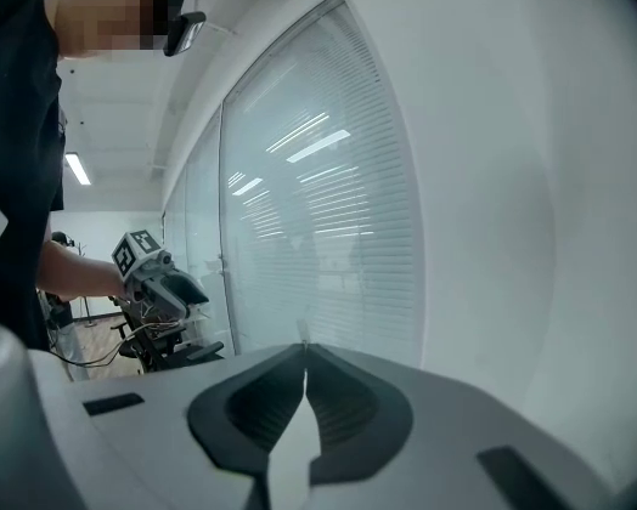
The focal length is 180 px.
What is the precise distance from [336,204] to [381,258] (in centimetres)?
21.7

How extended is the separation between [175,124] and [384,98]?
14.503 ft

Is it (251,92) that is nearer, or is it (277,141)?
(277,141)

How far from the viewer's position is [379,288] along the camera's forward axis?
490 mm

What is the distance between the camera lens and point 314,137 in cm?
60.1

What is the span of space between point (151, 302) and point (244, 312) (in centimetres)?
77.3

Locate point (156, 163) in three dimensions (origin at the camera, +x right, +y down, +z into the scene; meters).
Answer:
(-4.165, -2.419, 3.436)

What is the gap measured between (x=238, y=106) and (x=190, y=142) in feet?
4.71

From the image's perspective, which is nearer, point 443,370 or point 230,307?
point 443,370

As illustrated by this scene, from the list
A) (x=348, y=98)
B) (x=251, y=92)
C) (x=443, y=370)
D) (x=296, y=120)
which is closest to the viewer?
(x=443, y=370)

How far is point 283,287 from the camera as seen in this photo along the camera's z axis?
0.74 meters

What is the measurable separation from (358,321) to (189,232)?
1.97 m

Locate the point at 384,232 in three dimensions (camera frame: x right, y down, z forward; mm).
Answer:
(176, -59, 476)

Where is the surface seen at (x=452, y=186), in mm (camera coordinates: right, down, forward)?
(302, -152, 352)

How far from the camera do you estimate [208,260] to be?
129.5 cm

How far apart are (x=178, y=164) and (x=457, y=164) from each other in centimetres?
344.9

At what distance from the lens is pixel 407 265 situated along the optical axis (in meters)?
0.44

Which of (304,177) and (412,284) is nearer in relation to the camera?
(412,284)

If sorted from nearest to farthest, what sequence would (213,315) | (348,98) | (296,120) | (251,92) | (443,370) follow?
(443,370) < (348,98) < (296,120) < (251,92) < (213,315)

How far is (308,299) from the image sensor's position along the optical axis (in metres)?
0.66

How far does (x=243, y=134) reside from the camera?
92.4cm

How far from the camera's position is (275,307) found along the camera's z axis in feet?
2.56

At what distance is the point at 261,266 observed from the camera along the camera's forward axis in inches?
32.51
